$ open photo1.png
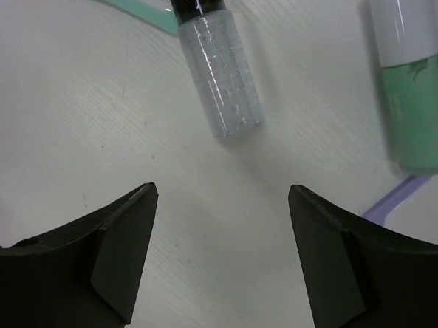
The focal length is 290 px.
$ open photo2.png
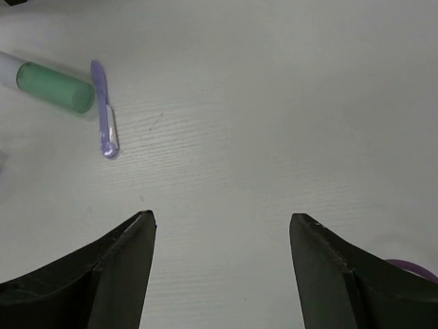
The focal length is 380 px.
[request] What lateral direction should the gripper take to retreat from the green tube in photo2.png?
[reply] right
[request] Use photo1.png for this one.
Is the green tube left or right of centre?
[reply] right
